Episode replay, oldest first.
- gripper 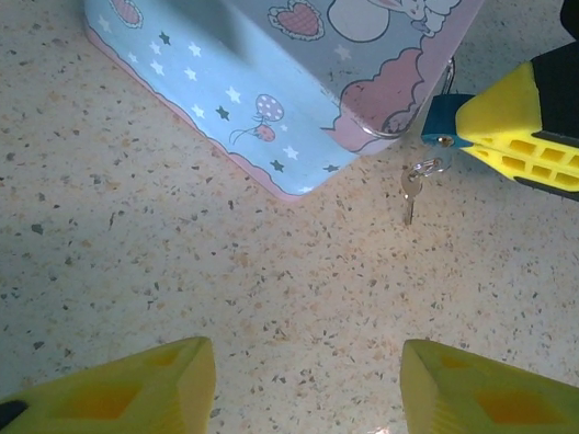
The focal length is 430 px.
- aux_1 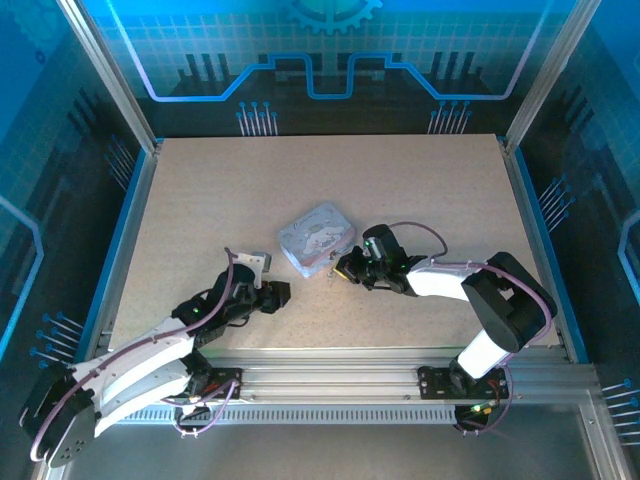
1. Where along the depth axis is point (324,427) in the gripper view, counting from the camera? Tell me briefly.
176 mm.
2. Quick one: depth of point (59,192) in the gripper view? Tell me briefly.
Estimated at 161 mm.
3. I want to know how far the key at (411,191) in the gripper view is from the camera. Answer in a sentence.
It's 233 mm away.
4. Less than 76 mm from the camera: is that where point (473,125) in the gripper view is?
no
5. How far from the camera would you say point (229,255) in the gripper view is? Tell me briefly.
Roughly 181 mm from the viewpoint.
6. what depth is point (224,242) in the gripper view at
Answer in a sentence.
The camera is 181 mm from point (224,242) in the gripper view.
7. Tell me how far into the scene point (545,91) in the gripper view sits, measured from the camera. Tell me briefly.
Close to 168 mm.
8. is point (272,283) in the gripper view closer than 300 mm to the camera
yes
